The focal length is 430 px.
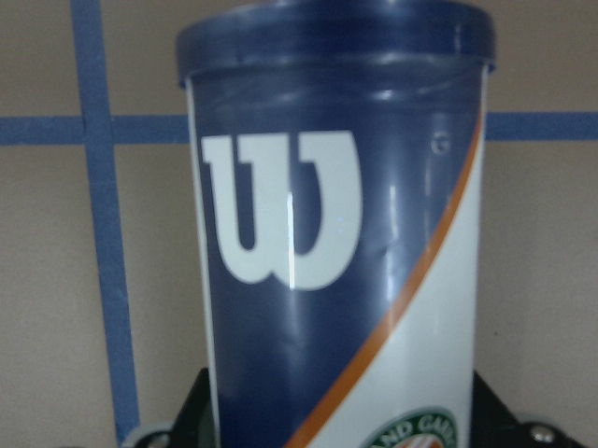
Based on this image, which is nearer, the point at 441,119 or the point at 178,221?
the point at 441,119

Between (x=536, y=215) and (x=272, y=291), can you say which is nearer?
(x=272, y=291)

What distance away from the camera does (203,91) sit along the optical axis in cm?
8.9

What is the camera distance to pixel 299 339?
0.289ft

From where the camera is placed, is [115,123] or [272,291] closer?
[272,291]

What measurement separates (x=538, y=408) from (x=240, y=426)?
5.35 inches

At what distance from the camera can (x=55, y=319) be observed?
0.543 ft

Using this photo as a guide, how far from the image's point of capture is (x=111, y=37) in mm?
147

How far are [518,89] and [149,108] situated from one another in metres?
0.13

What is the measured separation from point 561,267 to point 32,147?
7.83 inches

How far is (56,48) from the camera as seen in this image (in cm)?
14.7

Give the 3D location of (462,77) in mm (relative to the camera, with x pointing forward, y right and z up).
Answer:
(84, 31, 29)

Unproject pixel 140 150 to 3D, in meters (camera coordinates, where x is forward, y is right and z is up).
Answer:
(0.154, -0.057, 0.027)

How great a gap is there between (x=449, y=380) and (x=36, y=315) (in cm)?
15.1

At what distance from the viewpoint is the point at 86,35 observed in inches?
5.78

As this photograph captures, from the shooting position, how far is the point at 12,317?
0.17m

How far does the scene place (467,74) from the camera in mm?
85

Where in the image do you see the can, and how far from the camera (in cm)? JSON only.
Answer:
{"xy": [335, 261], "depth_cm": 8.4}
